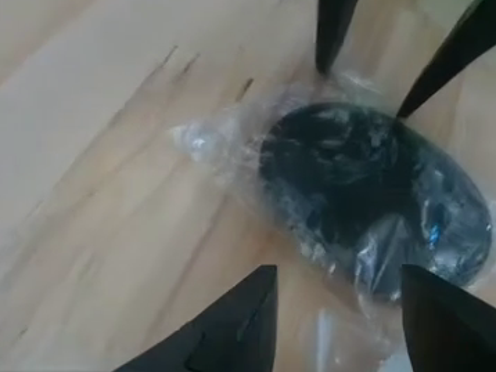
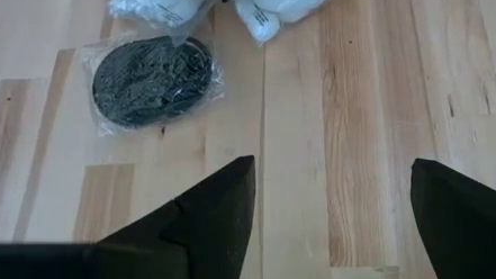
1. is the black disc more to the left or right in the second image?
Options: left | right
left
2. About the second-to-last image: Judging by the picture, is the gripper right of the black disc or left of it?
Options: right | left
left
